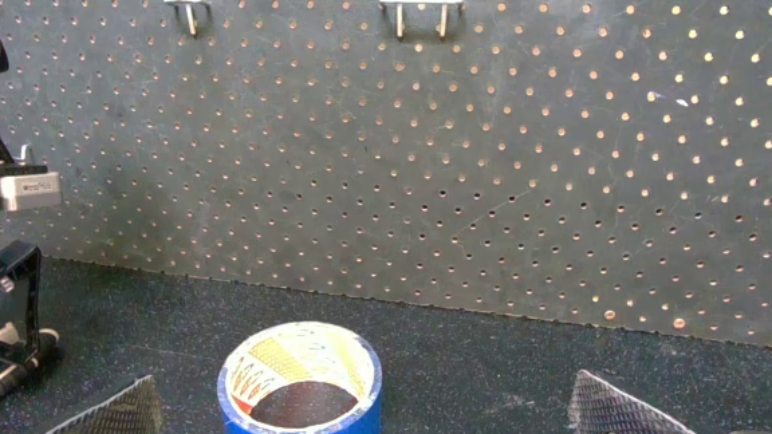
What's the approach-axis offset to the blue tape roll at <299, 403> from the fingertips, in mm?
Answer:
I'd say 133mm.
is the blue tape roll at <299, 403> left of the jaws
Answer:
yes
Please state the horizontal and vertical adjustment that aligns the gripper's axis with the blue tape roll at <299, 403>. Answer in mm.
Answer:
It's 47mm to the left and 158mm down.
